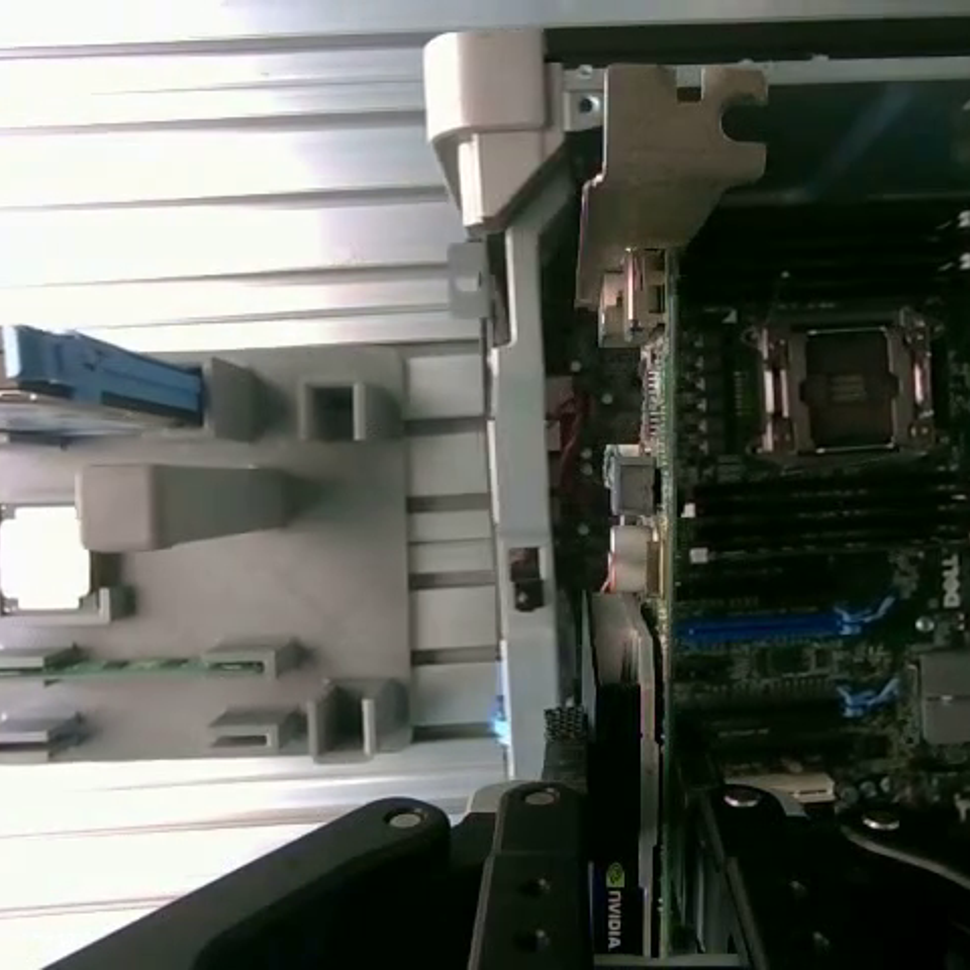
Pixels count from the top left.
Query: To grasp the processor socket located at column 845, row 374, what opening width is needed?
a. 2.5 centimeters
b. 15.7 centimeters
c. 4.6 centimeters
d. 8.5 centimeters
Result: d. 8.5 centimeters
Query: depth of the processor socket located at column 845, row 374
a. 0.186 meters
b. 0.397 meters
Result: b. 0.397 meters
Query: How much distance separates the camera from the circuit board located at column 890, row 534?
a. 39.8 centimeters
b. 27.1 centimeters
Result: a. 39.8 centimeters
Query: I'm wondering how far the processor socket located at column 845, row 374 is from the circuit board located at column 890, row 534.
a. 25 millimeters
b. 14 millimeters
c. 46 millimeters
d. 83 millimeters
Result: d. 83 millimeters
